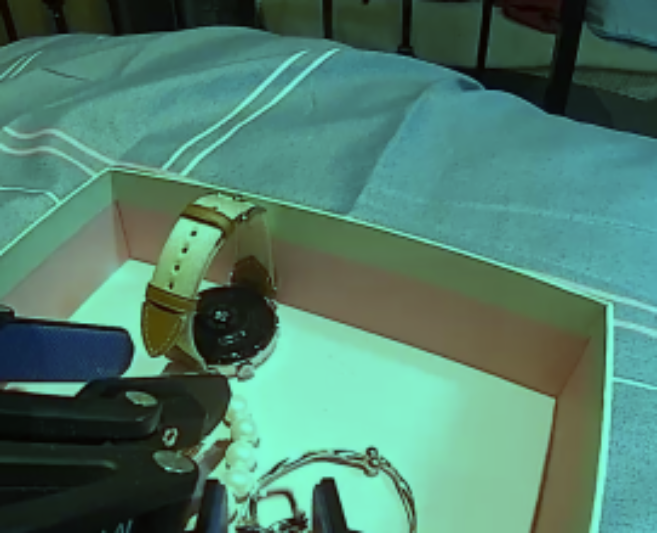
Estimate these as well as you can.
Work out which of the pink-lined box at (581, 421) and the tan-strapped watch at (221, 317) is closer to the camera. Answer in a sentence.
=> Between the pink-lined box at (581, 421) and the tan-strapped watch at (221, 317), the one more in the foreground is the pink-lined box.
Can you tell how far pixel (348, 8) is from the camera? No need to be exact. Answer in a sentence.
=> The photo places pixel (348, 8) at a depth of 1112 millimeters.
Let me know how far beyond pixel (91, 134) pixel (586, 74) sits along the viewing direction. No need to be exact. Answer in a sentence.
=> Relative to pixel (91, 134), pixel (586, 74) is further back by 815 millimeters.
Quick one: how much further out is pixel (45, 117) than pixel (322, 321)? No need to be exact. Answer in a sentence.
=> The difference in camera distance, pixel (45, 117) minus pixel (322, 321), is 108 millimeters.
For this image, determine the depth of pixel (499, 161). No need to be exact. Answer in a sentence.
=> The camera depth at pixel (499, 161) is 292 millimeters.
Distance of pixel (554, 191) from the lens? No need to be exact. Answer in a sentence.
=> The photo places pixel (554, 191) at a depth of 273 millimeters.
